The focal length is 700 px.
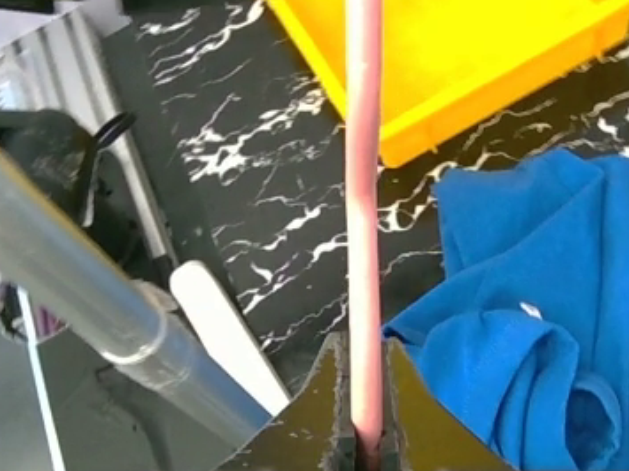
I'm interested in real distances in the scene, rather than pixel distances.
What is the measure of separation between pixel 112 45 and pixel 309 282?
0.362m

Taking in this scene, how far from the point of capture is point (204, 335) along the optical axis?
0.498 m

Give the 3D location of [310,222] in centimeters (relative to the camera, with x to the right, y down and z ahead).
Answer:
(-0.1, -1.0, 54.1)

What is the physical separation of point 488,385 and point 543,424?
3.5 cm

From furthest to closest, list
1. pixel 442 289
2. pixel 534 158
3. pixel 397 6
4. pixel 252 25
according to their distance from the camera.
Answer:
pixel 252 25 → pixel 397 6 → pixel 534 158 → pixel 442 289

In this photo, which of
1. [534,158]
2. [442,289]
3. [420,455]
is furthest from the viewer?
[534,158]

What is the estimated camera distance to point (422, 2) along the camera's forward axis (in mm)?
612

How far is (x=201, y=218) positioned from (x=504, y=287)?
264 mm

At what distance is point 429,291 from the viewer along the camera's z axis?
456mm

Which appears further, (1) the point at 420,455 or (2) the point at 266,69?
(2) the point at 266,69

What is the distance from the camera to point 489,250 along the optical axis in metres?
0.457

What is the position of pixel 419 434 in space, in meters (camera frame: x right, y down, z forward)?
(0.014, 0.026, 0.089)

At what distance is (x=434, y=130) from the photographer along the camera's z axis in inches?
20.24

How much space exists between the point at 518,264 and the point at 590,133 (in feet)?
0.469

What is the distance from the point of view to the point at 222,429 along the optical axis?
298 millimetres

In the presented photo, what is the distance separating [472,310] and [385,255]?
0.118 m

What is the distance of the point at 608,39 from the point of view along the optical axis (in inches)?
20.45

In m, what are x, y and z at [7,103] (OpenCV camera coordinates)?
(-0.298, -0.128, 0.709)

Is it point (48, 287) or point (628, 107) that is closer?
point (48, 287)

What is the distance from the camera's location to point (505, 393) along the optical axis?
367 mm

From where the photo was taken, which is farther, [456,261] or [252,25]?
[252,25]

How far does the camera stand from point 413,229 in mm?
511

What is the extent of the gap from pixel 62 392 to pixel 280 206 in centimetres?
21.5
